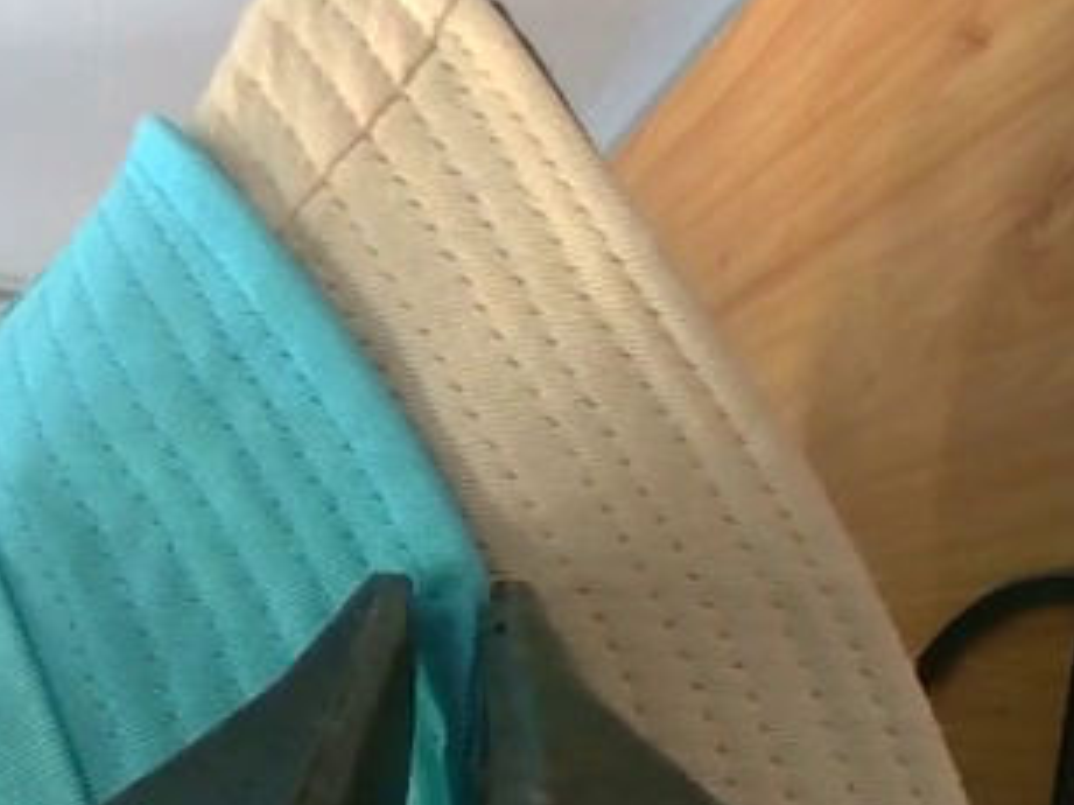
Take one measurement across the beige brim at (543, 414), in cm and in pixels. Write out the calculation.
True size ≈ 3.3 cm
Edges: (450, 478), (693, 313)
Size in pixels = sqrt((693 - 450)^2 + (478 - 313)^2) = 294 px
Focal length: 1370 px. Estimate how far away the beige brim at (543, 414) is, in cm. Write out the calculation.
Distance from the camera = focal length * true size / size in pixels = 1370 * 3.3 / 294 = 15.4 cm
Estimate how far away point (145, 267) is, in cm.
17.3
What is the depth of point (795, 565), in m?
0.142
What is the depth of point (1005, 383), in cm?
31.5
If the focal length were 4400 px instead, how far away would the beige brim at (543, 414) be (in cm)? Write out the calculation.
Distance from the camera = focal length * true size / size in pixels = 4400 * 3.3 / 294 = 49.4 cm
